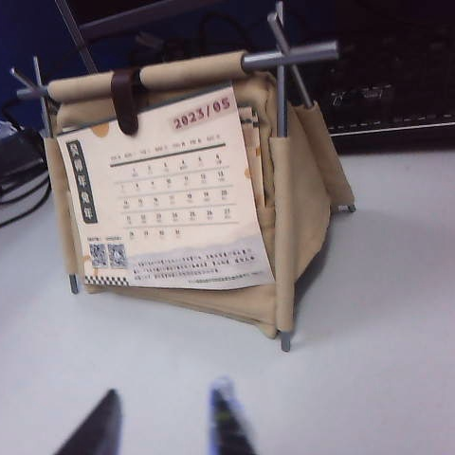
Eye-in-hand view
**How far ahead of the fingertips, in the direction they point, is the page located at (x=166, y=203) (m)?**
Roughly 0.171 meters

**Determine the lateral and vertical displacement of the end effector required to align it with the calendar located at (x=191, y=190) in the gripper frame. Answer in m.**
0.002 meters left and 0.032 meters down

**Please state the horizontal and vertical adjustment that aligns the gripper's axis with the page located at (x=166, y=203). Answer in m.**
0.018 meters left and 0.045 meters down

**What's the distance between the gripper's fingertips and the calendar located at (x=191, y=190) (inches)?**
Roughly 6.6 inches

